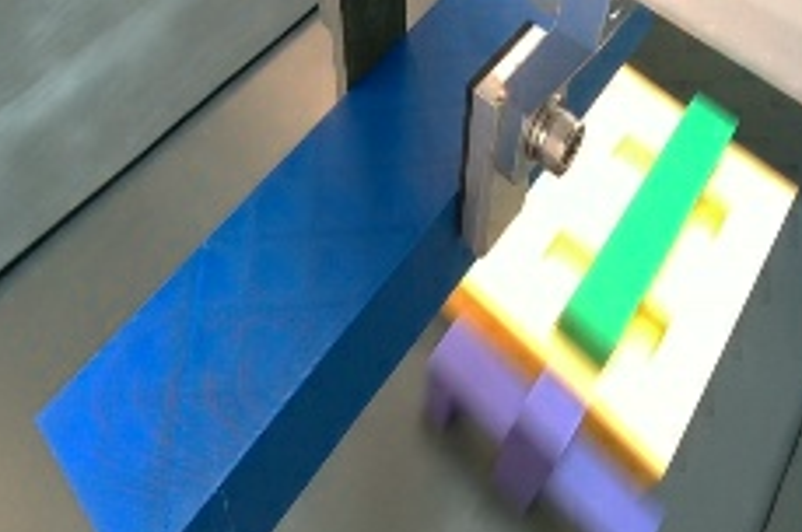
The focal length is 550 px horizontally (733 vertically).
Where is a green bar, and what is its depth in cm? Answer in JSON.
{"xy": [600, 309], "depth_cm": 36.3}
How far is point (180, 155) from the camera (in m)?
0.515
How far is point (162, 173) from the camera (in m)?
0.506
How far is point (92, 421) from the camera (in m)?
0.103
